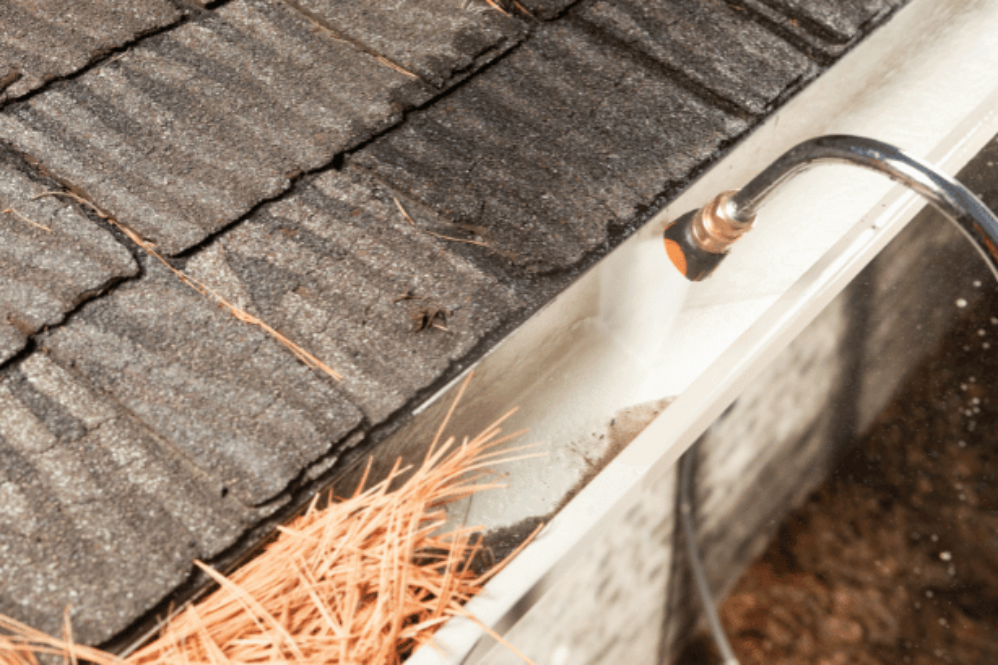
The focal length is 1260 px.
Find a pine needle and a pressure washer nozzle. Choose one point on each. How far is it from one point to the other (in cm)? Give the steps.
Pine needle: pixel (203, 288), depth ≈ 72.0 cm
Pressure washer nozzle: pixel (704, 238), depth ≈ 78.0 cm
Gap in the image plane ≈ 29.7 cm
Depth gap = 78.0 − 72.0 = 6.0 cm
Straight-line distance = √(gap in the image plane² + depth gap²) = √(29.7² + 6.0²) = 30.3 cm
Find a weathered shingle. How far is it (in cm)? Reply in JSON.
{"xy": [553, 148], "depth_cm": 78.8}
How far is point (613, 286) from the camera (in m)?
0.876
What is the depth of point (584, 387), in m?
0.888
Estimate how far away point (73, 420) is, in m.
0.677
